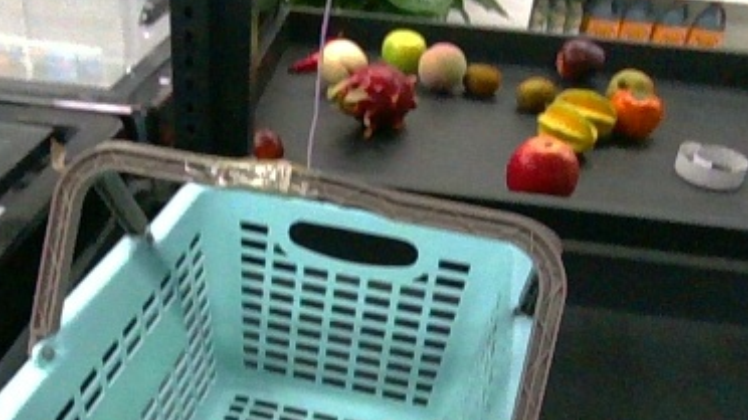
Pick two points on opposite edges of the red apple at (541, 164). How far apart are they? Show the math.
True size ~ 9.0 cm
Edge pixels: (510, 161), (578, 168)
Size in pixels = sqrt((578 - 510)**2 + (168 - 161)**2) = 68 px
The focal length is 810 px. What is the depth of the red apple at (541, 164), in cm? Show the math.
Distance from the camera = focal length * true size / size in pixels = 810 * 9.0 / 68 = 107.2 cm
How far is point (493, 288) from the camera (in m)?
0.63
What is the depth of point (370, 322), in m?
0.68
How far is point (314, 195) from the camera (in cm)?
42.0
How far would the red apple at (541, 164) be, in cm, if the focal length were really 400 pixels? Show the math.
Distance from the camera = focal length * true size / size in pixels = 400 * 9.0 / 68 = 52.9 cm
